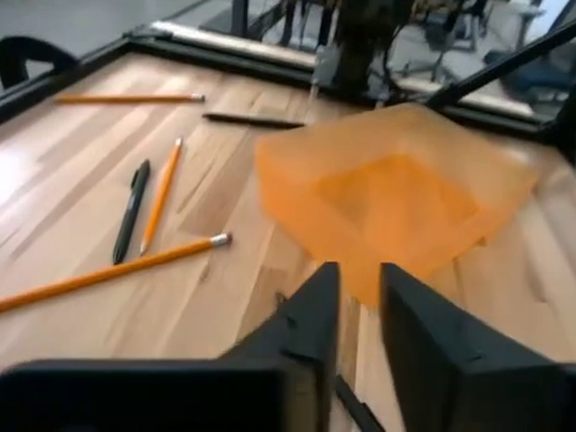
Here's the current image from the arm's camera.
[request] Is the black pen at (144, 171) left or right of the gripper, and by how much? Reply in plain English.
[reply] The left/right displacement of the black pen at (144, 171) relative to the tool tip is 20.1 centimeters left.
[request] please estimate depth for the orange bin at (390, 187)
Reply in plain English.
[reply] The camera sees the orange bin at (390, 187) at a depth of 47.7 centimeters.
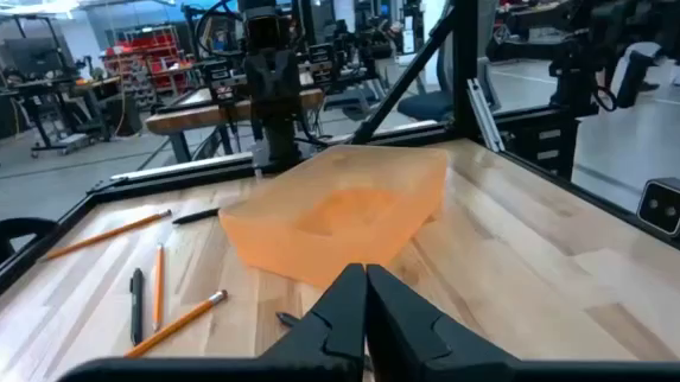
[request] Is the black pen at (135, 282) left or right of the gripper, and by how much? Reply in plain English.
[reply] The left/right displacement of the black pen at (135, 282) relative to the tool tip is 24.1 centimeters left.
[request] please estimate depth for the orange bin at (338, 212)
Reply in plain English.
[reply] The camera sees the orange bin at (338, 212) at a depth of 54.0 centimeters.
